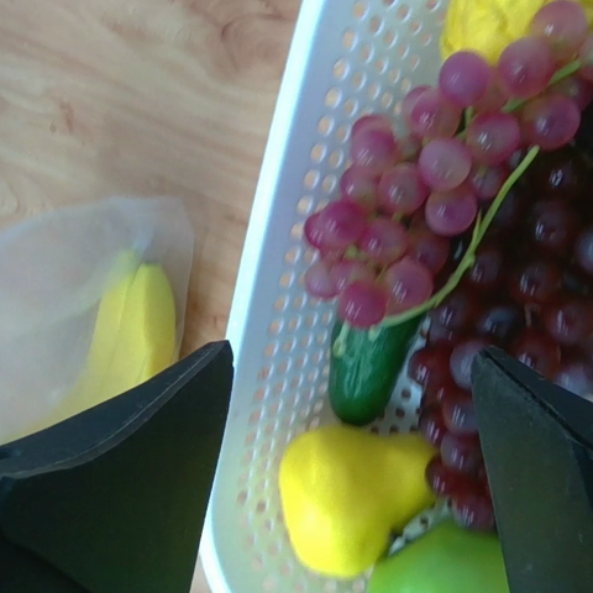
Is the gripper going to be short of the small cucumber located at x=367, y=363 even after moving 7 cm in the direction it points?
no
Quick sanity check: is the yellow pear located at x=350, y=496 closer than 20 cm to the end effector tips?
yes
How far do I need to slide sideways to line up with the green apple located at x=441, y=562? Reply in plain English.
The left/right gap between the gripper fingers and the green apple located at x=441, y=562 measures 3.9 cm right.
